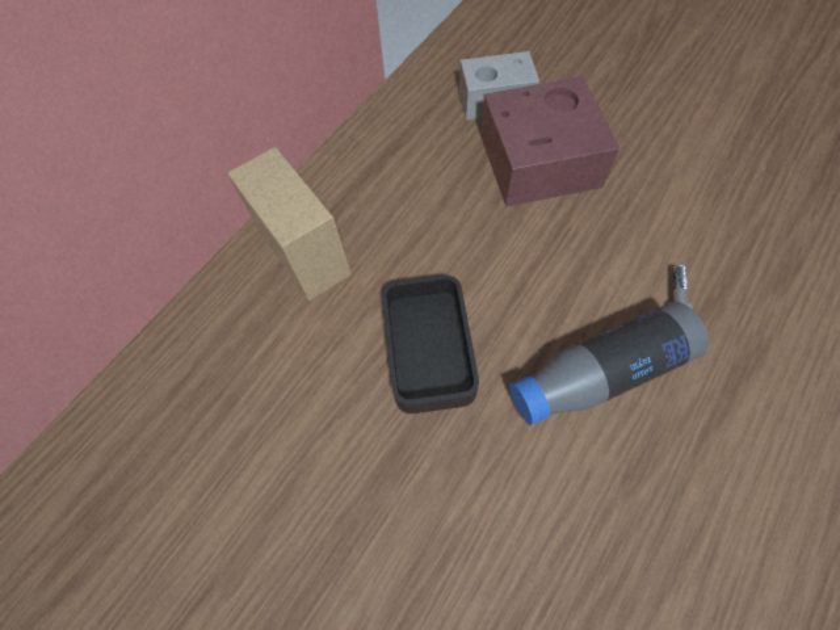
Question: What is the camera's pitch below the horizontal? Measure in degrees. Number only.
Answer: 64

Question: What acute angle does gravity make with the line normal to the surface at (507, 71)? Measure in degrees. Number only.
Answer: 1

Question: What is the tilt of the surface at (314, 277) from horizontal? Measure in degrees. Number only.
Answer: 90

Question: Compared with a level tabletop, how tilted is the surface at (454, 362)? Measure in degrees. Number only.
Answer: 0

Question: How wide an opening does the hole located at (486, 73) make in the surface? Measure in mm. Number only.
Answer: 20

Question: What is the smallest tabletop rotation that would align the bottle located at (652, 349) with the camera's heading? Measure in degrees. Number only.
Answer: 71

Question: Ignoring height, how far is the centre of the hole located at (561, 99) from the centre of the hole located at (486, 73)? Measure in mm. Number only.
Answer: 76

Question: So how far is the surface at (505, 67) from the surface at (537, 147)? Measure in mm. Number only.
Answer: 110

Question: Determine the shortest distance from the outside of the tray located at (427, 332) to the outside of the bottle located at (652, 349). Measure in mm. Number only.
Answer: 21

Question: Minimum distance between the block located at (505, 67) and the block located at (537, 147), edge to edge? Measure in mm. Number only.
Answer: 17

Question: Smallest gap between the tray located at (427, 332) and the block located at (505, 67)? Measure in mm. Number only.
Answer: 184

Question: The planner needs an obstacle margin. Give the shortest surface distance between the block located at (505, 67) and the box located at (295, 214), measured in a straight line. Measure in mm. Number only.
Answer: 178

